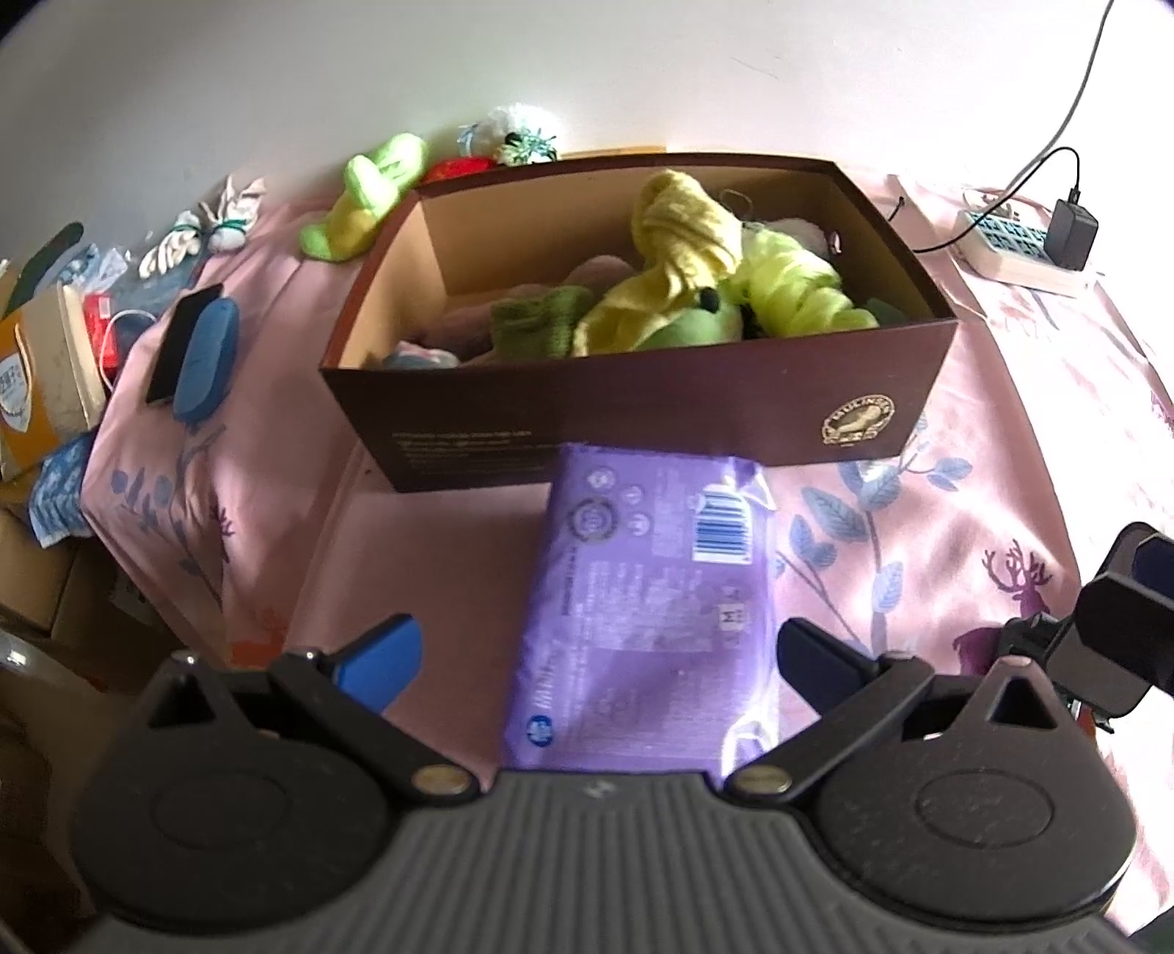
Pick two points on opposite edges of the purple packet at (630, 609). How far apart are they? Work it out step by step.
True size ≈ 9.9 cm
Edge pixels: (529, 605), (773, 617)
Size in the image = √((773 − 529)² + (617 − 605)²) = 244 px
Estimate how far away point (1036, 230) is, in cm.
41.4
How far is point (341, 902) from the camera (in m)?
0.037
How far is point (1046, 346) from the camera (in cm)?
35.7
